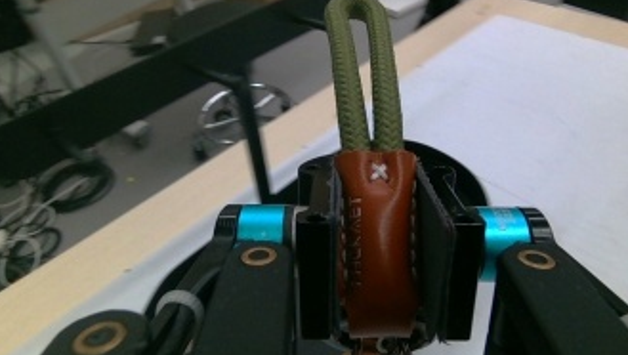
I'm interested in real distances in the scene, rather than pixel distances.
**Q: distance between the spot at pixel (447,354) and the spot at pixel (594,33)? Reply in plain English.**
Around 52.3 cm.

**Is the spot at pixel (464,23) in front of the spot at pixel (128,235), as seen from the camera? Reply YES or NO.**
NO

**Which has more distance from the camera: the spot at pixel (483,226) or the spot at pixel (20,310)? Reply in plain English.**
It's the spot at pixel (20,310).

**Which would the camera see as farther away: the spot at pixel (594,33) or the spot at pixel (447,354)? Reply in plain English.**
The spot at pixel (594,33) sits farther back.

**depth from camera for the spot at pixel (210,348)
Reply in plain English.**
5.2 cm, roughly.

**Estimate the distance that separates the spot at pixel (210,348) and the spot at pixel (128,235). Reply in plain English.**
It comes to 38.1 cm.

